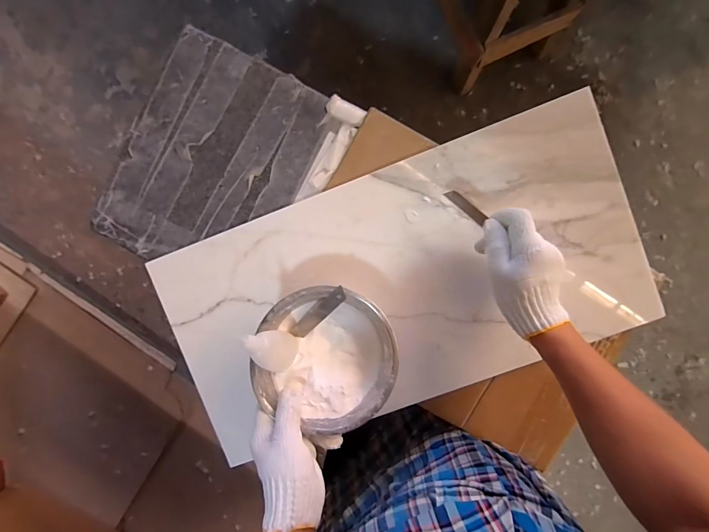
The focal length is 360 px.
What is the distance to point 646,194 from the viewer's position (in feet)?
3.68

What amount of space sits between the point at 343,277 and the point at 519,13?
44.51 inches

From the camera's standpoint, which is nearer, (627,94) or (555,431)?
(555,431)

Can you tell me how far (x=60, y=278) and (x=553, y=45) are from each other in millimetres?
1721

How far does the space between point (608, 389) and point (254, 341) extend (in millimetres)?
347

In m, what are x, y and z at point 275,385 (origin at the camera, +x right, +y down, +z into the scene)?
(-0.093, 0.140, 0.423)

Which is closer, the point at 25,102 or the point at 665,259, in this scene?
the point at 665,259

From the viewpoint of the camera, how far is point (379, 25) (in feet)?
3.86

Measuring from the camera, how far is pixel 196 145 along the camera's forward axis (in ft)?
1.59

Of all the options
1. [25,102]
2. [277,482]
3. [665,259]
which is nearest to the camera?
[277,482]

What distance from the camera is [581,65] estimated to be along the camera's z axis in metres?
1.13

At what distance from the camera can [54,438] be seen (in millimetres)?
1054

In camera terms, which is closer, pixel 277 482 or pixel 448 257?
pixel 277 482

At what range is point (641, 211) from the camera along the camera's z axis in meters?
1.13

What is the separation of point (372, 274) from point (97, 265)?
3.796ft

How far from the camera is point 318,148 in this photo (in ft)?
1.57

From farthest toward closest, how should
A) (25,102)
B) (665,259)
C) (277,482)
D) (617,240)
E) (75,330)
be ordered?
1. (25,102)
2. (665,259)
3. (75,330)
4. (617,240)
5. (277,482)

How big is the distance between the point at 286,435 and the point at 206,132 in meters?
0.39

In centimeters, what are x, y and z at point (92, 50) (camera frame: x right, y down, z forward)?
(-87.1, -71.8, 119.8)

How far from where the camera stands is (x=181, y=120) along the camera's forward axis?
0.49 m

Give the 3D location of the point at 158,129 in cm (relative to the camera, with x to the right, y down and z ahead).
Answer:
(-26.6, -18.5, 48.7)

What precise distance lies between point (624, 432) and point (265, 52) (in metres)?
1.31

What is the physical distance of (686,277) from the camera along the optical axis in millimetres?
1133
